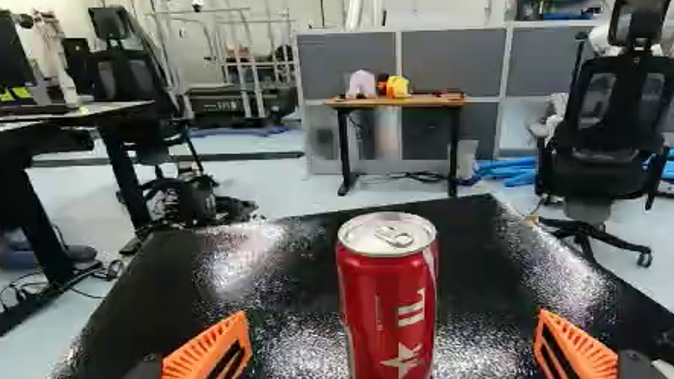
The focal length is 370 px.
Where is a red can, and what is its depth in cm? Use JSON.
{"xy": [385, 248], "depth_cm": 18.5}
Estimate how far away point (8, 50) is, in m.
1.55
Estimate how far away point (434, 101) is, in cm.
253.8
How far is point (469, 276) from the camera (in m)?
0.35
